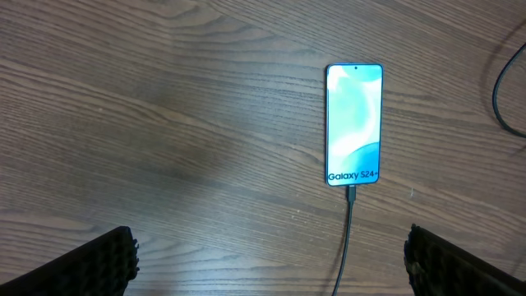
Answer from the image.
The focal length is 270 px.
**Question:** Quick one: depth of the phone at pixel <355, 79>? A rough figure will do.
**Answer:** It's 33 centimetres away.

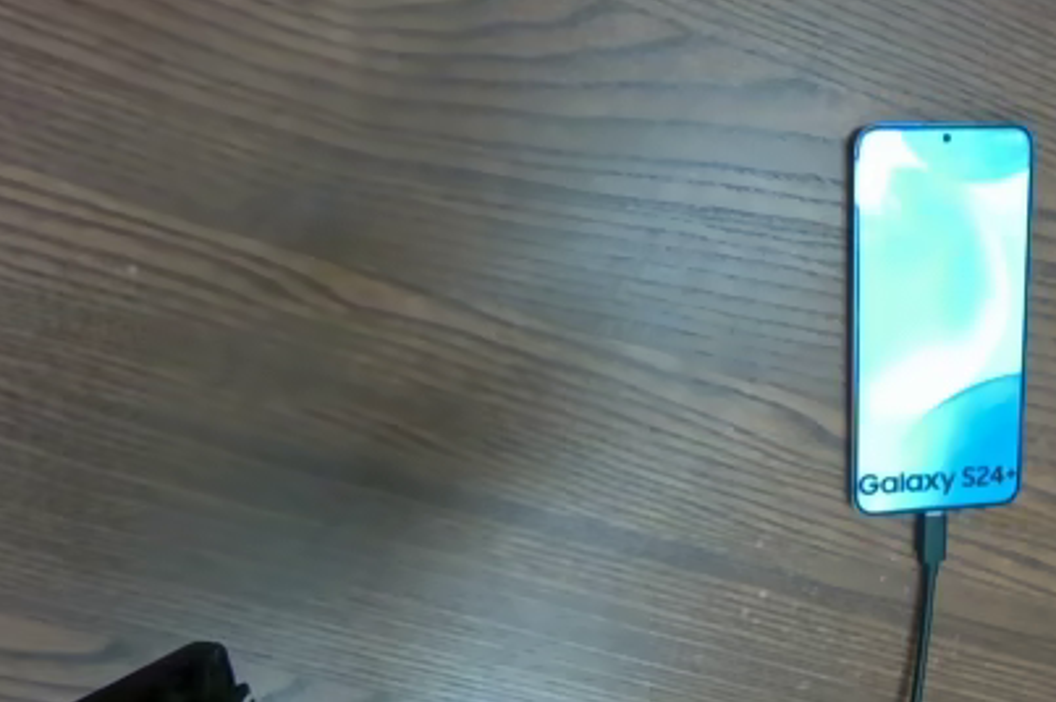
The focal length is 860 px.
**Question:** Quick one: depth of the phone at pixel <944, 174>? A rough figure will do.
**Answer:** It's 33 centimetres away.

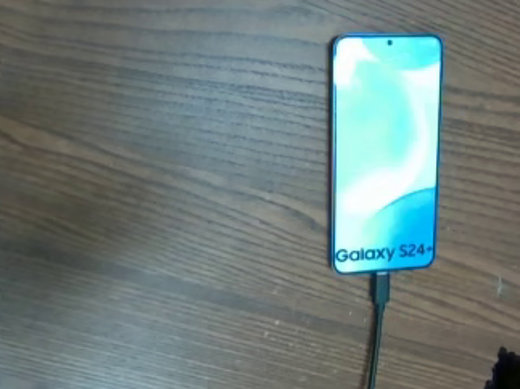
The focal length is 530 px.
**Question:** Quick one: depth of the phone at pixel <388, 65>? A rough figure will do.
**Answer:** It's 33 centimetres away.

